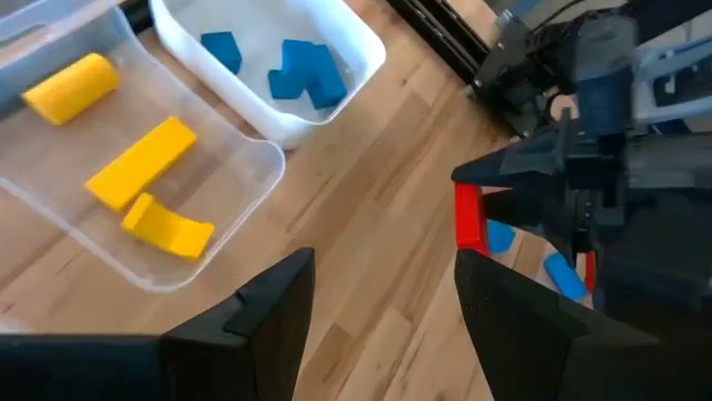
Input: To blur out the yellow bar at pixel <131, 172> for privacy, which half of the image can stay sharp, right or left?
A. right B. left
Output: A. right
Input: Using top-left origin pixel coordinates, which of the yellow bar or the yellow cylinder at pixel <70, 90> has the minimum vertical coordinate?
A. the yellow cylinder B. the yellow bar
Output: A. the yellow cylinder
